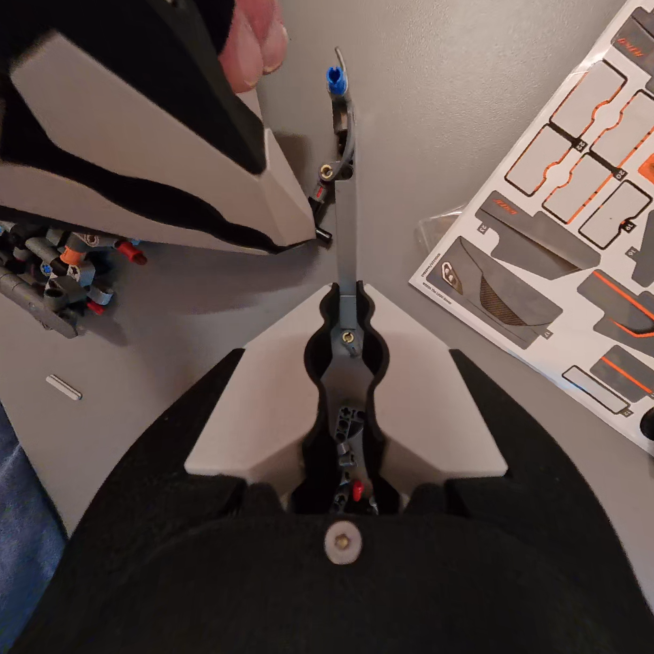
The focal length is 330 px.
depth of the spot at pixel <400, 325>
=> 10.3 centimetres
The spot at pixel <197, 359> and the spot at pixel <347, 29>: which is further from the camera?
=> The spot at pixel <197, 359>
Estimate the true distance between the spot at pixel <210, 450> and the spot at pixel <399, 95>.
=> 14.5 centimetres
